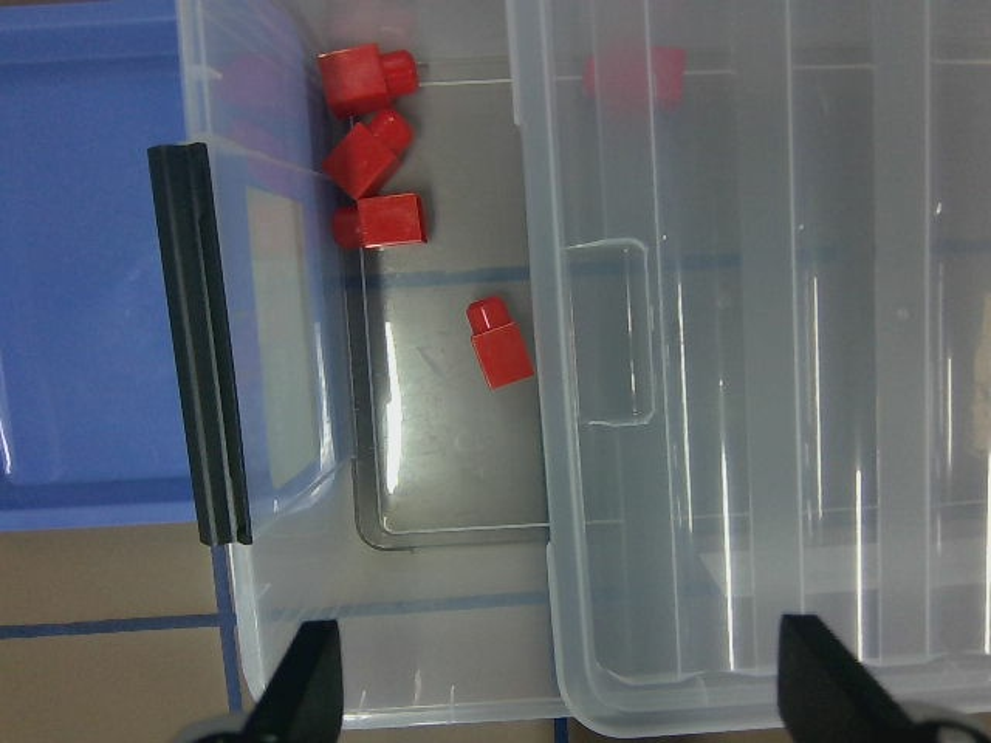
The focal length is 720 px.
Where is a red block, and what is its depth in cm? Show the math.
Pixel: (497, 339)
Edge pixels: (483, 298), (511, 382)
Size in pixels = sqrt((511 - 483)^2 + (382 - 298)^2) = 89 px
Actual size: about 5.8 cm
Distance = focal length * actual size / size in pixels = 720 * 5.8 / 89 = 46.9 cm
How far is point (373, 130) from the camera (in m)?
0.448
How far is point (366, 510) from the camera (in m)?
0.514
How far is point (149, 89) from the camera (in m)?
0.472
